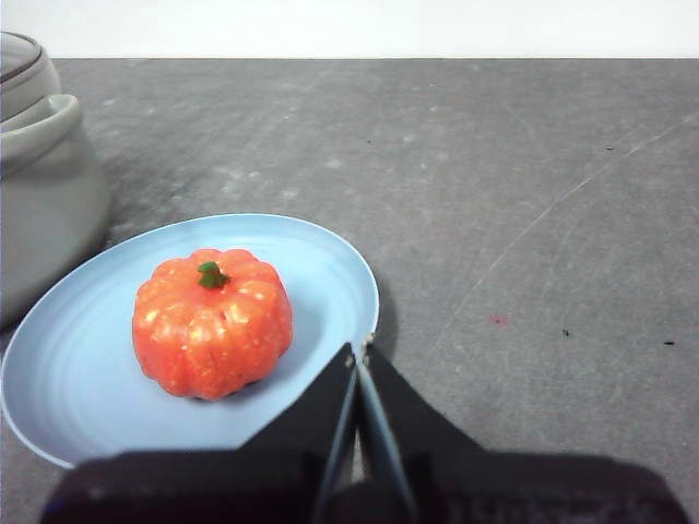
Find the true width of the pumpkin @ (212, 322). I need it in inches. 3.0 inches
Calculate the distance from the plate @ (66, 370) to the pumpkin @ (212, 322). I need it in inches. 4.3 inches
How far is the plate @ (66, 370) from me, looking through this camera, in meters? 0.272 meters
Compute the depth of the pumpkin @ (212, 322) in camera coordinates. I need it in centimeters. 22.6 centimeters
